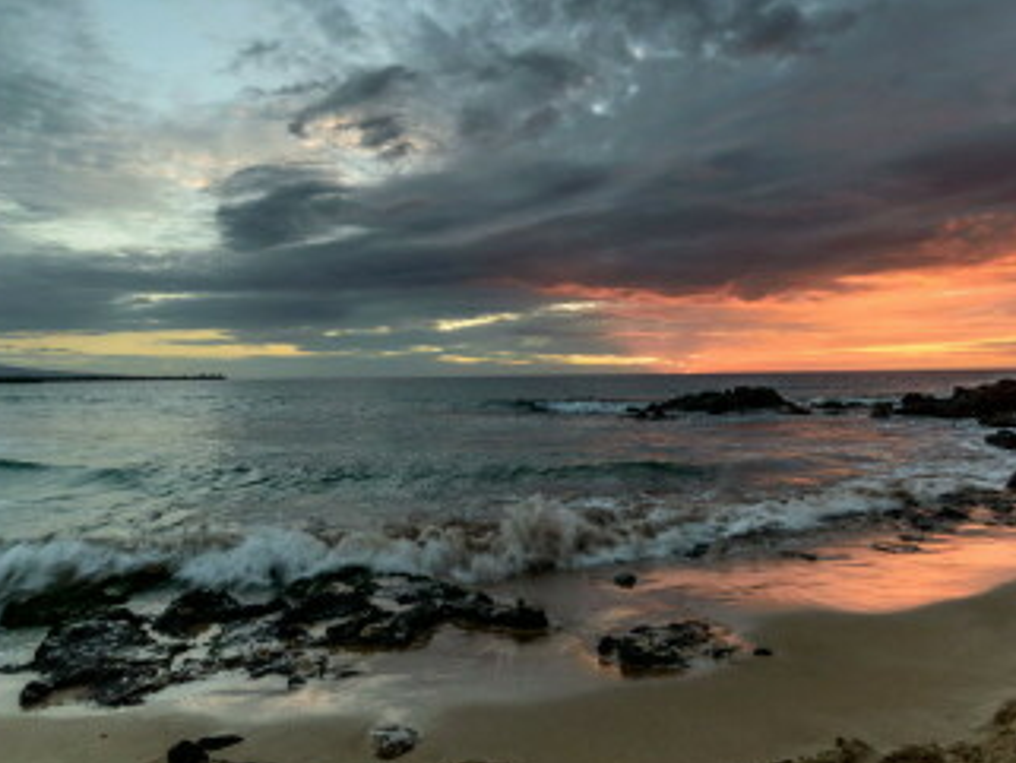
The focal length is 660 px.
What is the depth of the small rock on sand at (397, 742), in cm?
465.6
